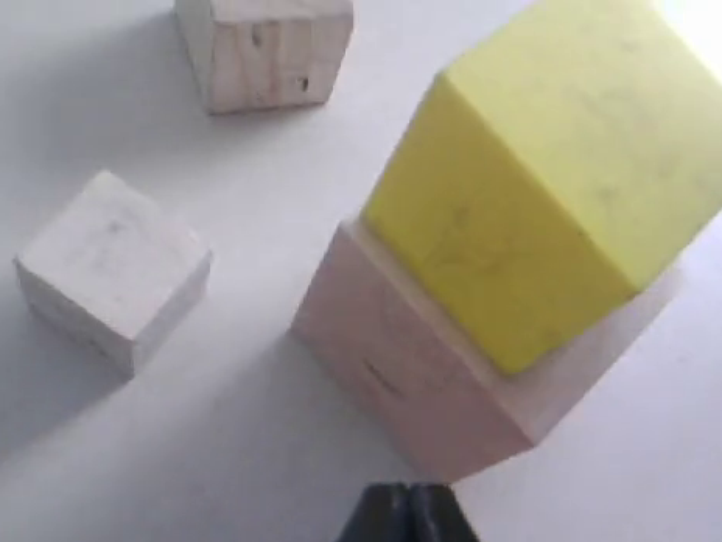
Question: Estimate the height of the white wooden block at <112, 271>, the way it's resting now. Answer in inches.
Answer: About 1.6 inches

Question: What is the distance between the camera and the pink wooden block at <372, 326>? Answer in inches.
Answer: About 8.8 inches

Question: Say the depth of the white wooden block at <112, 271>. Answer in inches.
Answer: About 8.7 inches

